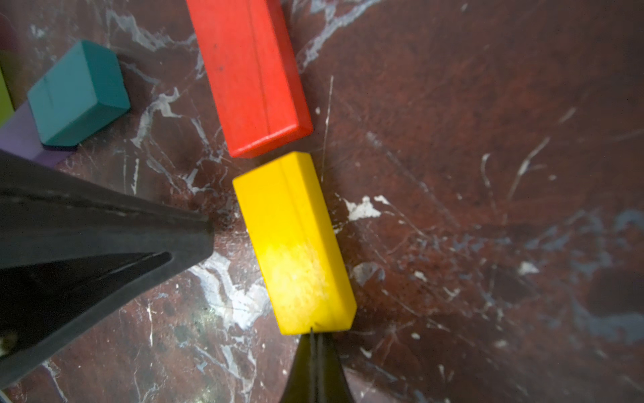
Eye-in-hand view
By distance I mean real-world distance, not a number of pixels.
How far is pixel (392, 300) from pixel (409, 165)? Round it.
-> 2 inches.
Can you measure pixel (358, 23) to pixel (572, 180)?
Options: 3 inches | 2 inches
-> 3 inches
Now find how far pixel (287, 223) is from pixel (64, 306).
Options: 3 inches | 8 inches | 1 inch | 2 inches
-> 3 inches
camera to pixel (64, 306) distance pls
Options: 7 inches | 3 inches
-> 3 inches
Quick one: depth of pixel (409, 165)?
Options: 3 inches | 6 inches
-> 3 inches
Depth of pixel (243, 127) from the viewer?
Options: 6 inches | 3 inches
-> 3 inches
